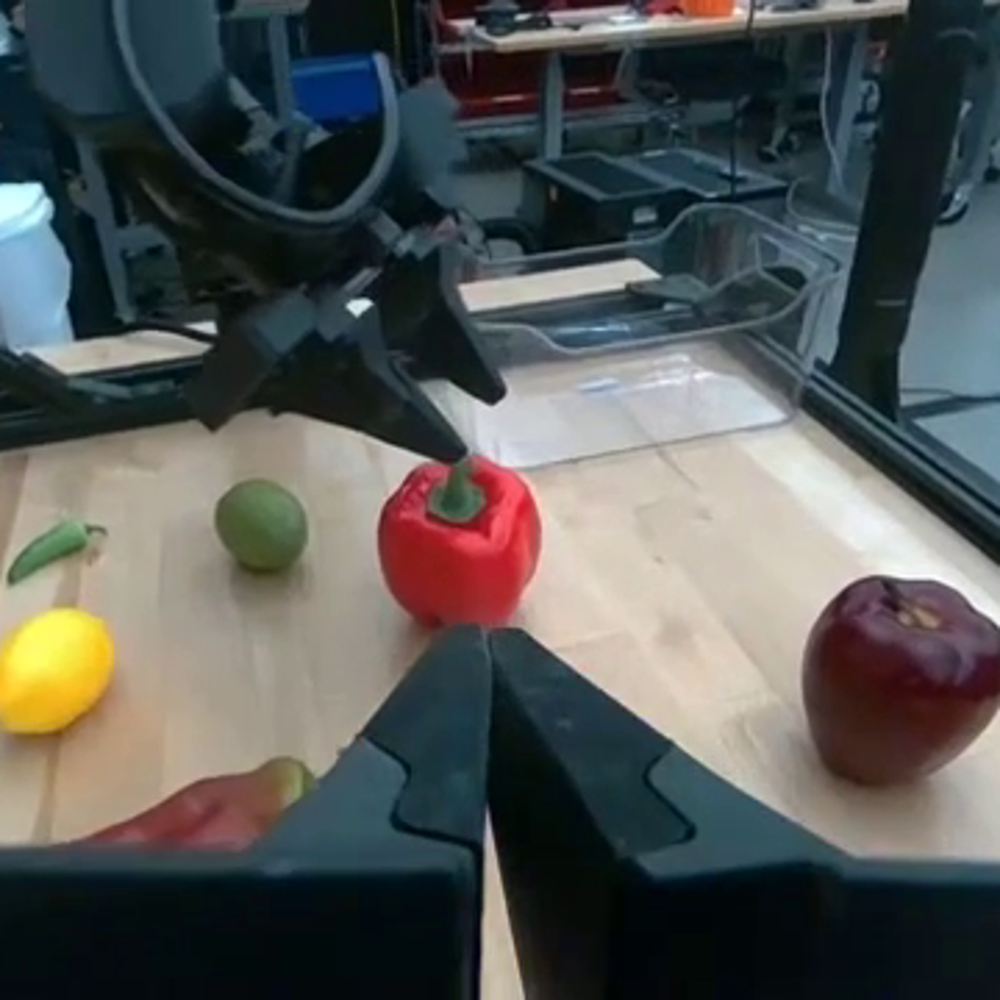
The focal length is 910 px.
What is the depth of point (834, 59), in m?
3.389
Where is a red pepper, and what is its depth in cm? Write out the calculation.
Pixel: (462, 531)
Edges: (379, 541), (540, 541)
Apparent size = 540 - 379 = 161 px
Actual size ≈ 7.9 cm
Distance = focal length · actual size / apparent size = 910 · 7.9 / 161 = 44.7 cm
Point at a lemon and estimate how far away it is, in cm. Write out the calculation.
Pixel: (48, 670)
Edges: (11, 636), (85, 710)
Apparent size = √((85 - 11)² + (710 - 636)²) = 105 px
Actual size ≈ 4.8 cm
Distance = focal length · actual size / apparent size = 910 · 4.8 / 105 = 41.6 cm
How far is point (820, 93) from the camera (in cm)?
350.5
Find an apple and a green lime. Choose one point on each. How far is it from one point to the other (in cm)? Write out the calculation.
Apple: pixel (906, 651), depth ≈ 33.0 cm
Green lime: pixel (265, 526), depth ≈ 49.8 cm
Difference across the image ≈ 26.5 cm
Depth difference = 49.8 - 33.0 = 16.8 cm
Straight-line distance = √(difference across the image² + depth difference²) = √(26.5² + 16.8²) = 31.4 cm
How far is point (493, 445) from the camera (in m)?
0.587
